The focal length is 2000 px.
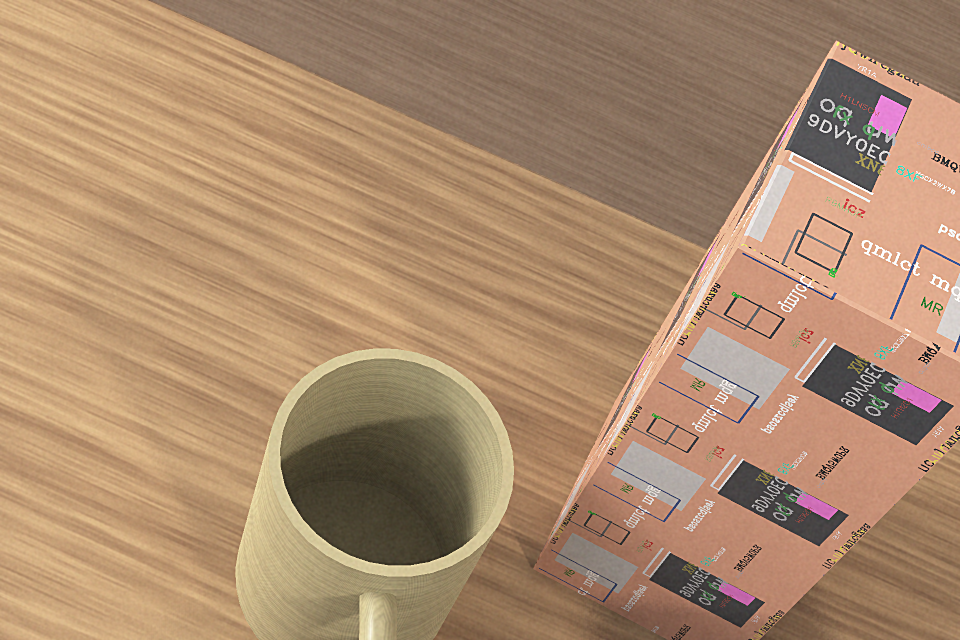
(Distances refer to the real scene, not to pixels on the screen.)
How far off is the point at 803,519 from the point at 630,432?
0.05 metres

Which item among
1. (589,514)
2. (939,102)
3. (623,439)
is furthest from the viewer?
(589,514)

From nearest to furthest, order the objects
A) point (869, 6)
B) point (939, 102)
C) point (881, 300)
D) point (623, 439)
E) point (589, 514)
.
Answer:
point (881, 300) → point (939, 102) → point (623, 439) → point (589, 514) → point (869, 6)

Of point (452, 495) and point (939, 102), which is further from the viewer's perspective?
point (452, 495)

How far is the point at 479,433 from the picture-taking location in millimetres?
546

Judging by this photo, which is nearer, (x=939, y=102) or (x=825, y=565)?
(x=939, y=102)

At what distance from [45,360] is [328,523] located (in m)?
0.10

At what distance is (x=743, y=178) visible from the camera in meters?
1.58

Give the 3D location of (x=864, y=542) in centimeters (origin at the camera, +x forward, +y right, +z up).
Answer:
(64.3, 12.4, -7.2)

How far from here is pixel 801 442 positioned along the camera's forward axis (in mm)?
492

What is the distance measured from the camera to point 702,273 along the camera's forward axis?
0.53 metres

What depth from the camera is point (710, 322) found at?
468 millimetres

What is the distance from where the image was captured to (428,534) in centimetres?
60.9

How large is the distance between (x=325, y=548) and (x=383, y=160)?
199 millimetres

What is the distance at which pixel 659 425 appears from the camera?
0.52 m

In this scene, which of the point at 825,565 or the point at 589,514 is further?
the point at 589,514

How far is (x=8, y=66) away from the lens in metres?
0.66

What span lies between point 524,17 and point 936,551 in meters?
1.02

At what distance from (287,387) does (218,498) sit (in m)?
0.04

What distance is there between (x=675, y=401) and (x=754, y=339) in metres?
0.04

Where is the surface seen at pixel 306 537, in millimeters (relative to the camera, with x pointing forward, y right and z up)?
(510, -44, -56)

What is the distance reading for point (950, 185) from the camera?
46.0cm

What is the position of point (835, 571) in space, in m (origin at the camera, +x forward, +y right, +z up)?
(0.636, 0.113, -0.080)
